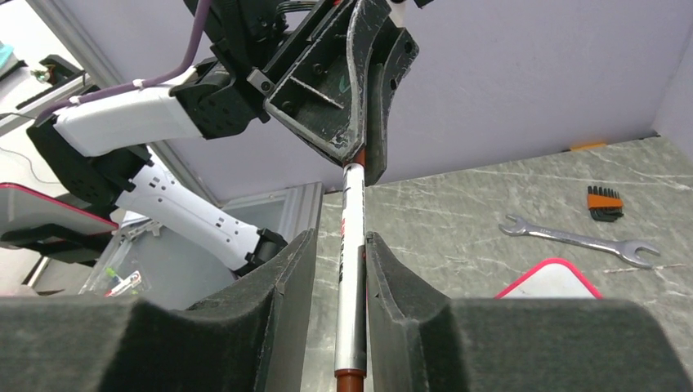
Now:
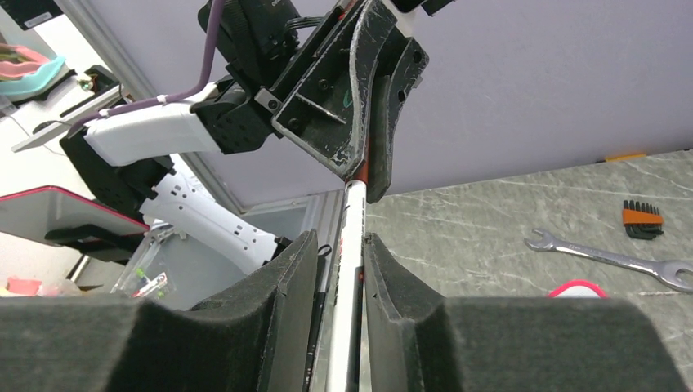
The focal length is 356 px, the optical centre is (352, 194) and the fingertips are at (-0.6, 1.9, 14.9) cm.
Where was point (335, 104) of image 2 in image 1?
[330, 89]
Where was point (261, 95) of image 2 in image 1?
[255, 77]
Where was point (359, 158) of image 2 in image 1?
[359, 141]
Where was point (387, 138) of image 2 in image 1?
[382, 124]
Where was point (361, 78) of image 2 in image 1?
[358, 64]
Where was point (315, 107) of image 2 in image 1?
[310, 90]
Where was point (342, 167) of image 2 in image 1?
[342, 149]
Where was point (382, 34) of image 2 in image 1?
[377, 23]
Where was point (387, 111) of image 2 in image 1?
[381, 98]
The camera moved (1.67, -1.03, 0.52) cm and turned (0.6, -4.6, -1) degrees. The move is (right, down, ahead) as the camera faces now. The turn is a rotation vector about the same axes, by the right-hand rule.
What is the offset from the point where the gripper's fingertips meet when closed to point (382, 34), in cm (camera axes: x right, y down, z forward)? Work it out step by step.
Match in image 1: (377, 23)
Lens distortion: small
Corrected for the turn = (377, 23) rotated by (-0.6, 4.6, 1) degrees = (409, 27)
Parallax in x = 409 - 382 = 27 px
Pixels from centre = 409 - 352 = 57 px
Depth = (focal length * move right - pixels from centre * move ahead) / parallax = (356 * 1.67 - 57 * 0.52) / 27 = (594.52 - 29.64) / 27 = 564.88 / 27 = 20.9 cm
Right of the camera = (x - centre x) * depth / focal length = (382 - 352) * 20.9 / 356 = 1.8 cm
Down from the camera = (y - centre y) * depth / focal length = (34 - 194) * 20.9 / 356 = -9.4 cm
From the fingertips = (right, down, depth) - fingertips = (1.8, -9.4, 20.9) - (-0.6, 1.9, 14.9) = (2.4, -11.3, 6.0) cm
Between the fingers? no
